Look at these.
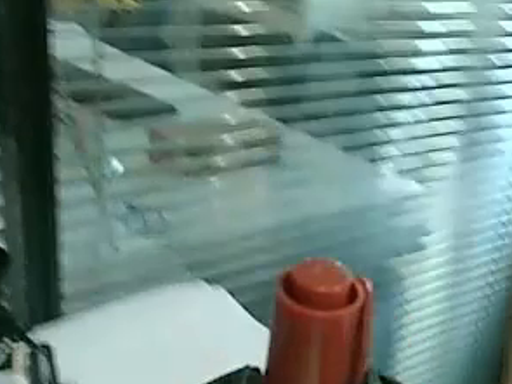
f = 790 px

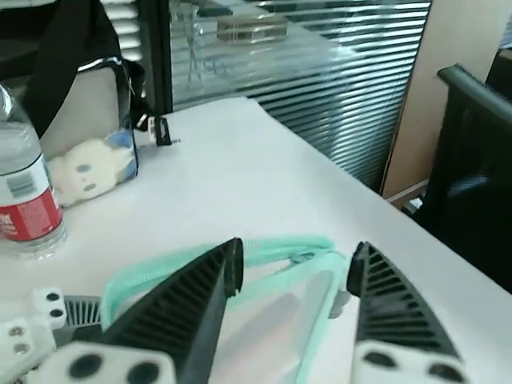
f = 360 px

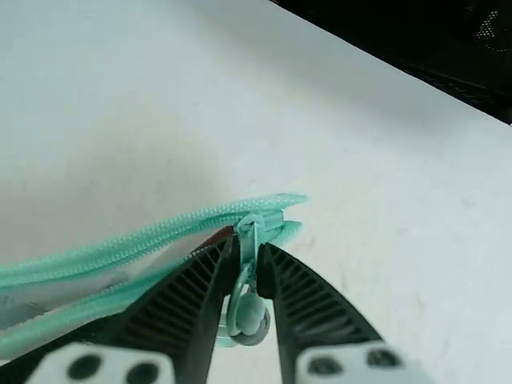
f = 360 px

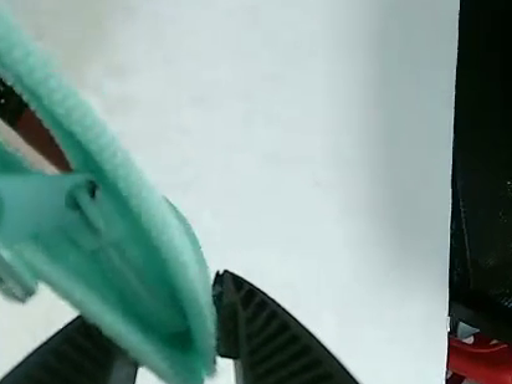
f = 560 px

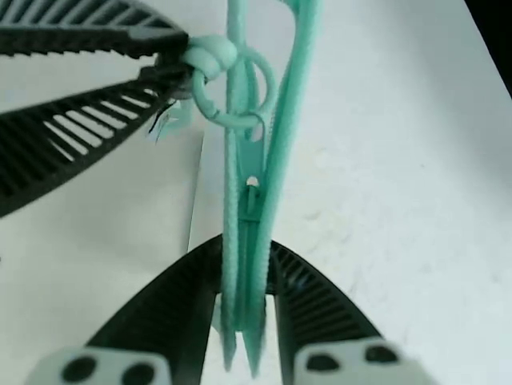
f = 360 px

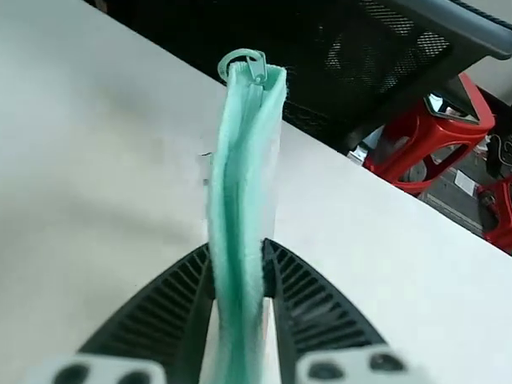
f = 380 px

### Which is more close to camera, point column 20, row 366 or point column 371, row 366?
Point column 371, row 366

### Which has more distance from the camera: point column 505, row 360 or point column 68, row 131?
Point column 505, row 360

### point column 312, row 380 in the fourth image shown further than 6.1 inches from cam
No

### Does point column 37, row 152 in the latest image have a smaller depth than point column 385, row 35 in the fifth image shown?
Yes

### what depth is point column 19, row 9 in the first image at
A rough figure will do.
26 inches

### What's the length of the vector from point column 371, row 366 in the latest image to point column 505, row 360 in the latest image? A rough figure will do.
15 inches

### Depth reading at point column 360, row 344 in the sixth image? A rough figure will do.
3 inches

